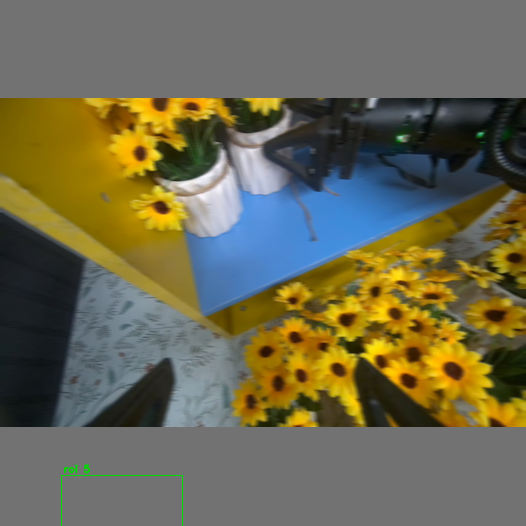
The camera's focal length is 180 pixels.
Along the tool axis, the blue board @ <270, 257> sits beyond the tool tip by 15 cm.
